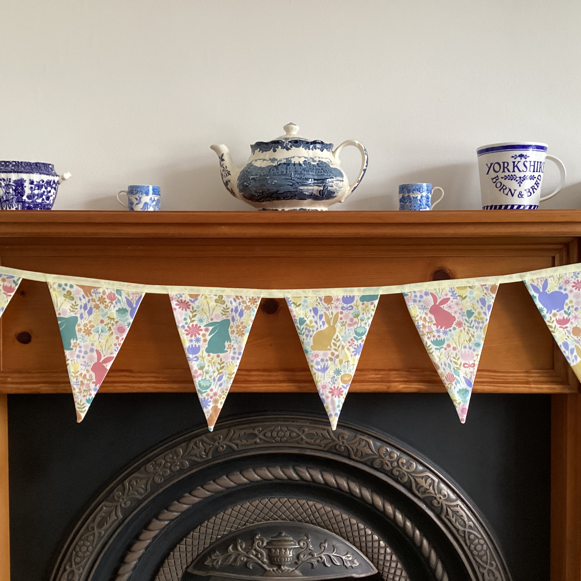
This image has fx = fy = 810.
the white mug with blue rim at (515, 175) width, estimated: 0.13 m.
